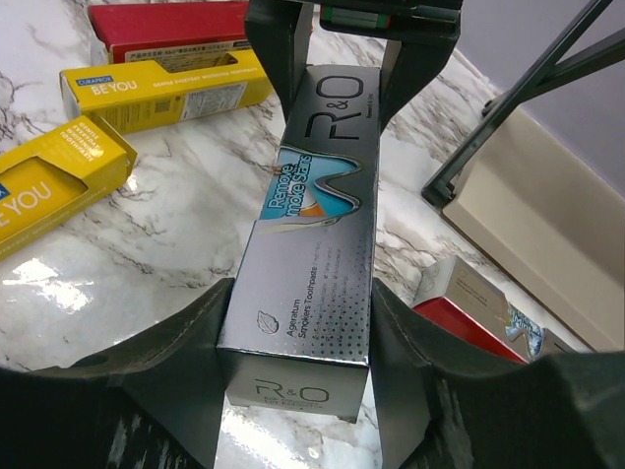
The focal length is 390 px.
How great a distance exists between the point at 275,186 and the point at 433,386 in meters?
0.114

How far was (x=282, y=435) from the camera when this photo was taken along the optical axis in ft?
0.790

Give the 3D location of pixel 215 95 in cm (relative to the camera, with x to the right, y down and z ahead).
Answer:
(-7.7, -11.0, 30.4)

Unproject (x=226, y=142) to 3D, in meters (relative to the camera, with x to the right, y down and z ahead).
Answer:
(-0.072, -0.077, 0.325)

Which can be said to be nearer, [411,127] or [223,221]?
[223,221]

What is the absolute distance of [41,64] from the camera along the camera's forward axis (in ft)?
0.937

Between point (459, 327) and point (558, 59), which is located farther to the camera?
point (558, 59)

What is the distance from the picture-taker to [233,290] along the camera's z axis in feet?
0.429

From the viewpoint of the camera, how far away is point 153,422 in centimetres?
7.4

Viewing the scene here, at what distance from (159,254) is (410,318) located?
0.671ft

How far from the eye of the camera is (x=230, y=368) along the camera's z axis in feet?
0.402

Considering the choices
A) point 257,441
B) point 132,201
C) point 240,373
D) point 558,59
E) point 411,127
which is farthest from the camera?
point 411,127

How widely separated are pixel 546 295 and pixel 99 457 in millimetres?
423

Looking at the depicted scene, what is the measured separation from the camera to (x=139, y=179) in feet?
0.909

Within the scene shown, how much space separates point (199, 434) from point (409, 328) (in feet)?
0.206

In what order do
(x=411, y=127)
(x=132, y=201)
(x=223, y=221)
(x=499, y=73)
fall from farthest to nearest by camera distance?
(x=499, y=73) → (x=411, y=127) → (x=223, y=221) → (x=132, y=201)

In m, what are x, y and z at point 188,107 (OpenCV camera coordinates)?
(-0.096, -0.098, 0.300)

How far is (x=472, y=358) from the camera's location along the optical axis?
2.85 inches

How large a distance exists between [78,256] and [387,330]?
8.39 inches

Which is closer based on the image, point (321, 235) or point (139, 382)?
point (139, 382)

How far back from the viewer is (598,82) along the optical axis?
0.532 metres

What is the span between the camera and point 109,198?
10.33 inches

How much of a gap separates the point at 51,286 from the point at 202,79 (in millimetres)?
176
